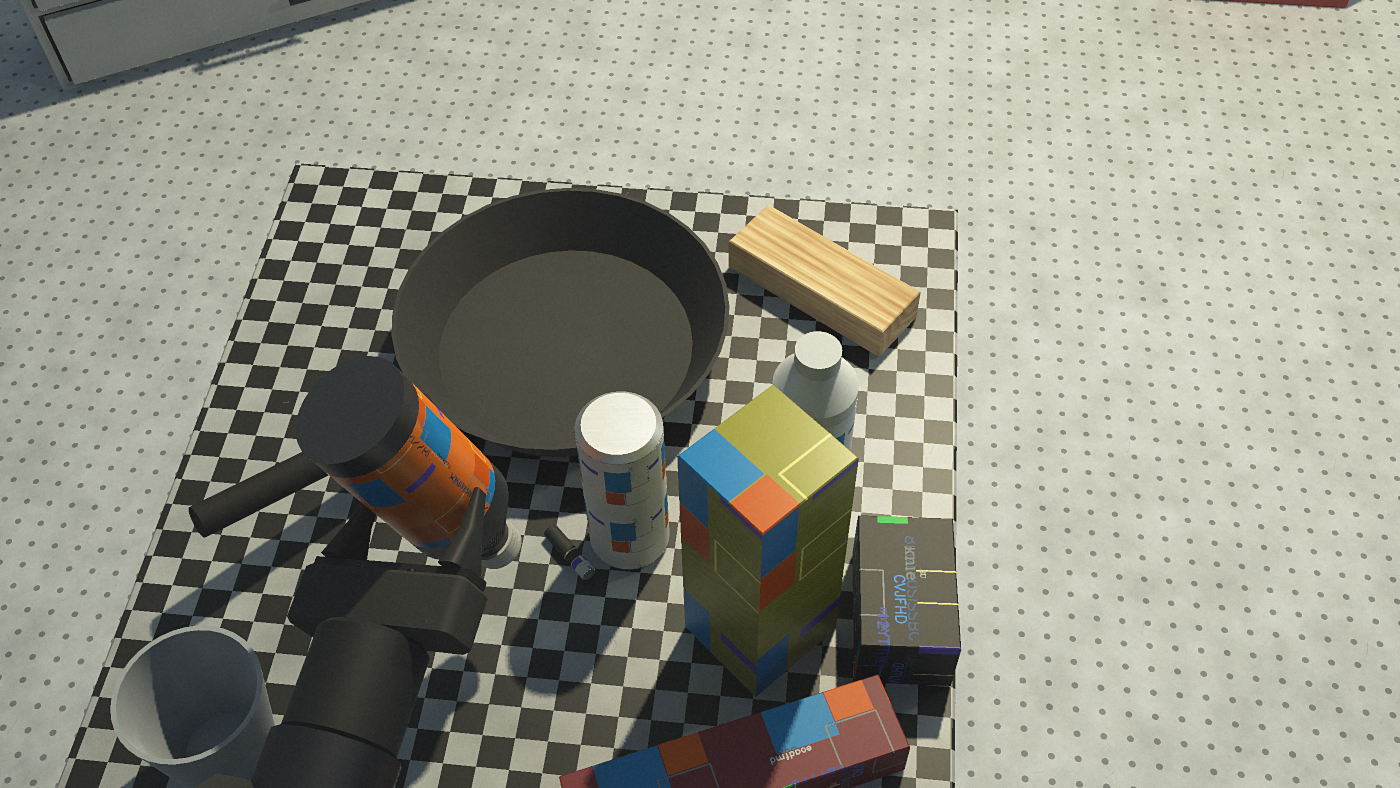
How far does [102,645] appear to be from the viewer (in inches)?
64.69

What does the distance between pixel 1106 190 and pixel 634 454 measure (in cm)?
137.5

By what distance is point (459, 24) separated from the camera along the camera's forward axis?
7.445ft

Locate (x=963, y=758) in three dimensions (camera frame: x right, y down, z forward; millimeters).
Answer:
(282, 390, 1551)

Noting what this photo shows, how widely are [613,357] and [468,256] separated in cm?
14.0

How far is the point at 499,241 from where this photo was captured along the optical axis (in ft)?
3.618

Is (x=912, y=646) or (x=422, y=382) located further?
(x=422, y=382)

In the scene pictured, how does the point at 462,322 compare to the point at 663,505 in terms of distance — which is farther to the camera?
the point at 462,322

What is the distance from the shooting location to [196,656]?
0.853 meters

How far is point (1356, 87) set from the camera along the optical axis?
7.080 ft

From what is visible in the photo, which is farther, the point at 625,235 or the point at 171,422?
the point at 171,422

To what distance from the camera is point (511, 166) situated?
2.084 meters

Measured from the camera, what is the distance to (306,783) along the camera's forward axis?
70.4cm

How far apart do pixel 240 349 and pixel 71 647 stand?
0.753 m

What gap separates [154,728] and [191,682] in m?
0.033

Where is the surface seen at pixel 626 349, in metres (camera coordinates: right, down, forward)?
(-0.054, -0.033, 1.061)

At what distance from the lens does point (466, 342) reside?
1.067 m

